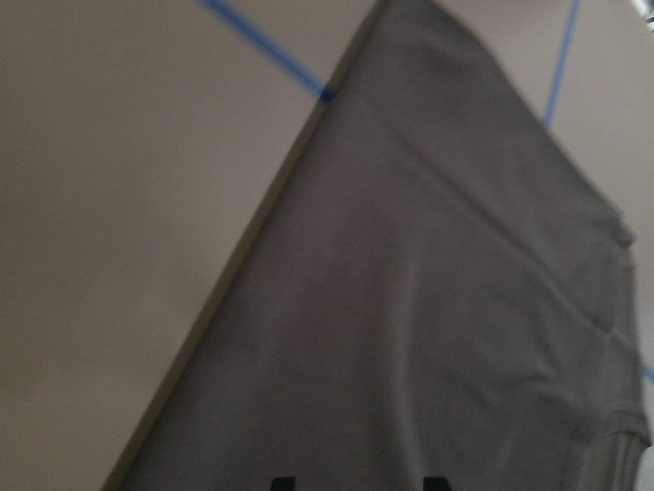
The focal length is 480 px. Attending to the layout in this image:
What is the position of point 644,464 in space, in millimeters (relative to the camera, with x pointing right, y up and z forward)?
(288, -197, 429)

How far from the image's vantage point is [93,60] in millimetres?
212

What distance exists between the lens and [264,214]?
0.249 metres

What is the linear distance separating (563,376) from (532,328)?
52 mm

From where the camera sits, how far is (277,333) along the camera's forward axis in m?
0.245

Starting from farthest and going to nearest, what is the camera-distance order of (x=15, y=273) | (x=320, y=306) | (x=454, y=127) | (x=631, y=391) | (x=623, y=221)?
(x=623, y=221) > (x=631, y=391) > (x=454, y=127) > (x=320, y=306) > (x=15, y=273)

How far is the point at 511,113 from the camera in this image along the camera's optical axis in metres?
0.385

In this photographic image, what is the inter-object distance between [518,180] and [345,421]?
0.775 ft

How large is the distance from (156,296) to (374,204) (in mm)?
140

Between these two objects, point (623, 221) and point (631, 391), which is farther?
point (623, 221)

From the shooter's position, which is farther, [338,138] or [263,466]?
[338,138]

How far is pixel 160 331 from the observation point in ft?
0.701

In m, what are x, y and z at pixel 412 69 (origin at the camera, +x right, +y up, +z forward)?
(0.058, 0.123, 0.326)

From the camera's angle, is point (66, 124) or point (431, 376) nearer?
point (66, 124)

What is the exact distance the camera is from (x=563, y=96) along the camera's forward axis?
43.5 centimetres

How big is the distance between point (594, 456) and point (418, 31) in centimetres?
36.0

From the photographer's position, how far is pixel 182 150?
0.229 m

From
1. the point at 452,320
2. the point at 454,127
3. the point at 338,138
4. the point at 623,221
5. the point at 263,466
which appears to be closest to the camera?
the point at 263,466

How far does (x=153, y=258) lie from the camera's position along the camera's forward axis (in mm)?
215

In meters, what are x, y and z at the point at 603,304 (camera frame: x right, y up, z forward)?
(0.244, -0.050, 0.420)

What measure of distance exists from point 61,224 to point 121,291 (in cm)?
3.6

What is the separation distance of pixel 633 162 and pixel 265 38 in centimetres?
42.5

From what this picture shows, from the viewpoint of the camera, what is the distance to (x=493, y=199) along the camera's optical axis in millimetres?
357
